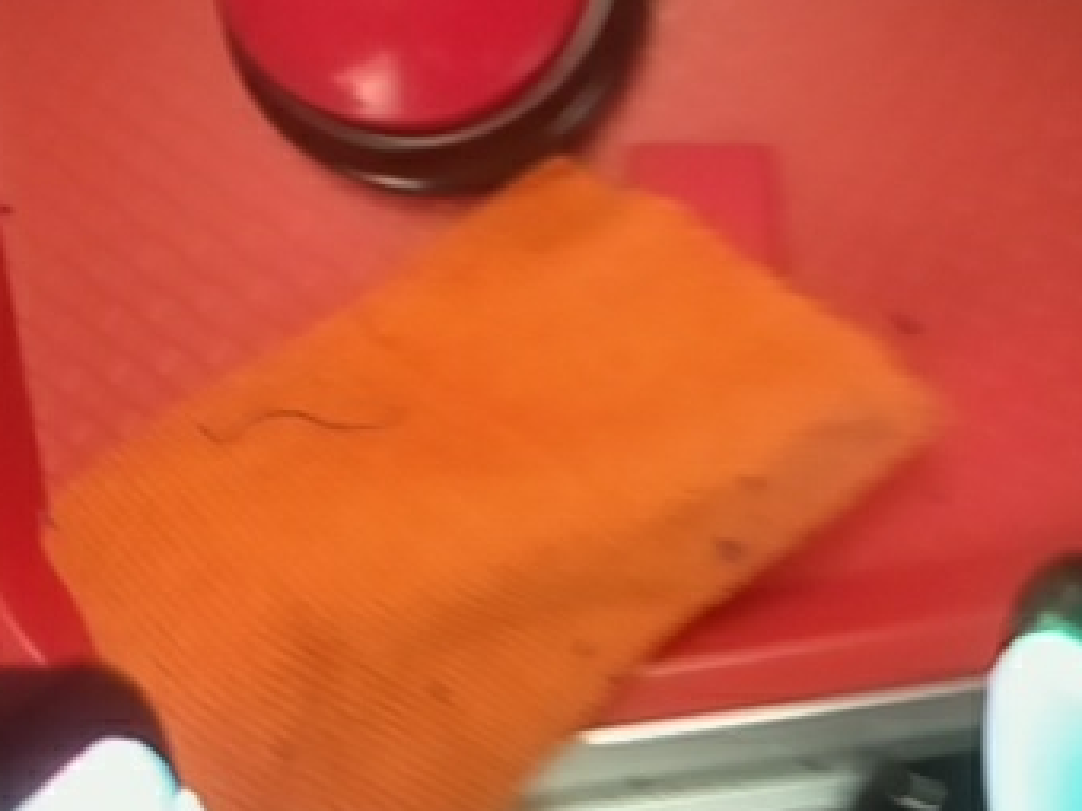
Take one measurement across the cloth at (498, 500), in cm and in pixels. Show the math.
Physical size ≈ 9.2 cm
Edges: (361, 298), (623, 685)
Apparent size = √((623 - 361)² + (685 - 298)²) = 467 px
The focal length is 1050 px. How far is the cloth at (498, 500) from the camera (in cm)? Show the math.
Distance from the camera = focal length × physical size / apparent size = 1050 × 9.2 / 467 = 20.7 cm
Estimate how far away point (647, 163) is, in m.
0.211
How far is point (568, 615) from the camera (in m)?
0.192
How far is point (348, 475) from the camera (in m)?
0.201
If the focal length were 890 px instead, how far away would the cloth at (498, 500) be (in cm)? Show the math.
Distance from the camera = focal length × physical size / apparent size = 890 × 9.2 / 467 = 17.5 cm
